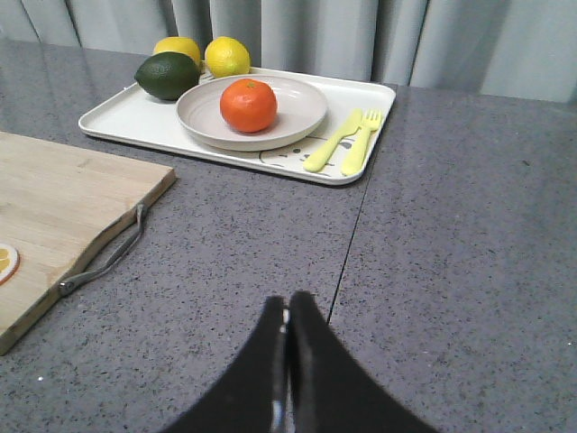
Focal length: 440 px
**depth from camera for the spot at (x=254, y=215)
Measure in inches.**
roughly 17.6 inches

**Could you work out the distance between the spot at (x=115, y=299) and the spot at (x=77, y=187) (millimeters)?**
roughly 158 millimeters

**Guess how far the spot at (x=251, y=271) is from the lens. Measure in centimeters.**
roughly 38.2 centimeters

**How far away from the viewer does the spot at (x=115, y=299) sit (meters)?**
roughly 0.359 meters

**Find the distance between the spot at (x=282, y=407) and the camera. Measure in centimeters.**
roughly 6.7 centimeters

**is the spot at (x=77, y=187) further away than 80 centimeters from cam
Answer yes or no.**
no

